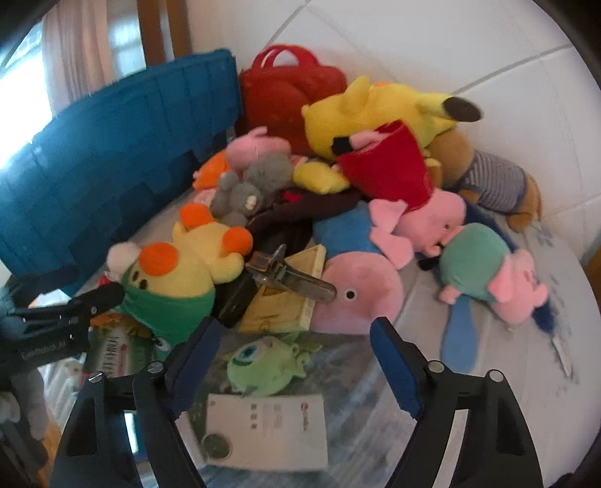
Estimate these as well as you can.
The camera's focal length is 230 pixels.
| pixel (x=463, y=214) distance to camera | 254 mm |
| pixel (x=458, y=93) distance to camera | 330 mm |
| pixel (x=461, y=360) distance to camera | 202 mm |
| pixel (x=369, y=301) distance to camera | 208 mm |
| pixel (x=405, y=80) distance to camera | 379 mm |
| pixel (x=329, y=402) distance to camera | 200 mm |
